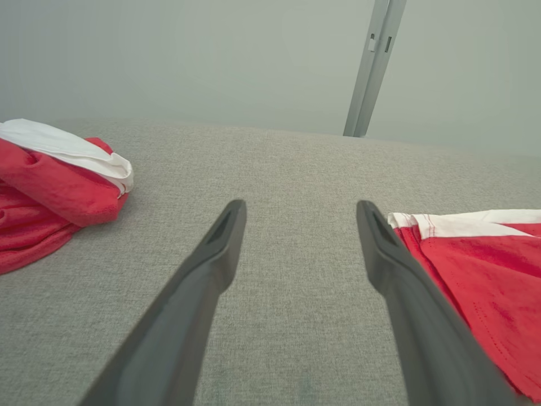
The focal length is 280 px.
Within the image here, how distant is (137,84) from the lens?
2.032ft

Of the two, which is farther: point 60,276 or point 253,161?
point 253,161

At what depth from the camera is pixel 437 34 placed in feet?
1.89

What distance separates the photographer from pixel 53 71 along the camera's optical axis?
1.956 ft

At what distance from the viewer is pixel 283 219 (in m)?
0.26

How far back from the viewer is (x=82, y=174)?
0.680ft

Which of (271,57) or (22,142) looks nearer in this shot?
(22,142)

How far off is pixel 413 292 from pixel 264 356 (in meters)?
0.14

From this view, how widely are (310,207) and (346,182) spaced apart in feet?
0.24

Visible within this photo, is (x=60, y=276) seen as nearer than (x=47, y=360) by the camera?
No

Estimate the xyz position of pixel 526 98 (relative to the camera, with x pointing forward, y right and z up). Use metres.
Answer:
(0.665, 0.700, 0.287)

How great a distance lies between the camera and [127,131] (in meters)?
0.34

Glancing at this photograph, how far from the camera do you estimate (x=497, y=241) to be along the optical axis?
235mm

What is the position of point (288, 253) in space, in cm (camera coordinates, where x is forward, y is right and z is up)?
(22.8, 1.5, -4.2)

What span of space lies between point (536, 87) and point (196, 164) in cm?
91.0

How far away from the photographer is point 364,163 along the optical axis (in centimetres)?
36.0

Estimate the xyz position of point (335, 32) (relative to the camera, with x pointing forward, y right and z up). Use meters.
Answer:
(0.568, 0.140, 0.370)

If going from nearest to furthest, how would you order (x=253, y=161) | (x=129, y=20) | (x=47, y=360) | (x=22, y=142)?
1. (x=47, y=360)
2. (x=22, y=142)
3. (x=253, y=161)
4. (x=129, y=20)

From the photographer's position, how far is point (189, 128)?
1.207ft

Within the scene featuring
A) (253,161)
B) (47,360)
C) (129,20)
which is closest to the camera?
(47,360)

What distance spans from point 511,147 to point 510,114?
0.372ft

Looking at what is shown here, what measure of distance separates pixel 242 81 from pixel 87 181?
19.46 inches

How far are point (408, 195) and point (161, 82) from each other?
0.57 metres
